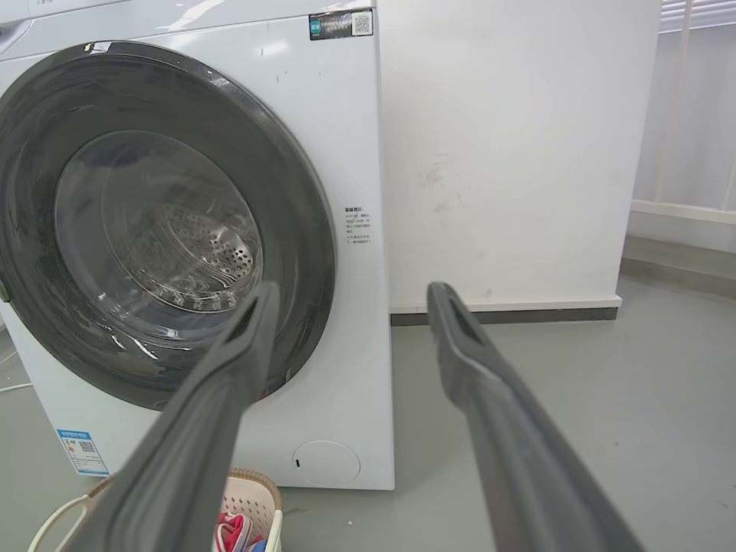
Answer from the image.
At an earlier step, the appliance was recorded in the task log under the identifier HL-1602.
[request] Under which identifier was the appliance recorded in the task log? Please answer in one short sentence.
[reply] The appliance was recorded under the identifier HL-1602.
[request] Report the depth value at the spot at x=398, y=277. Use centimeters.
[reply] About 114.1 centimetres.
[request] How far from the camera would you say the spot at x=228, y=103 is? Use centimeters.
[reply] Maybe 38.2 centimetres.
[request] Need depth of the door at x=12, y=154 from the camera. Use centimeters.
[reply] I'd say 42.9 centimetres.
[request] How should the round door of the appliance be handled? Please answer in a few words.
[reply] Gently, by its edge, without forcing it
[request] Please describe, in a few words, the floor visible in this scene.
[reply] Smooth, plain grey floor
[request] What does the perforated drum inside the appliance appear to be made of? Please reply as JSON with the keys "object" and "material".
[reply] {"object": "drum", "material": "metal"}
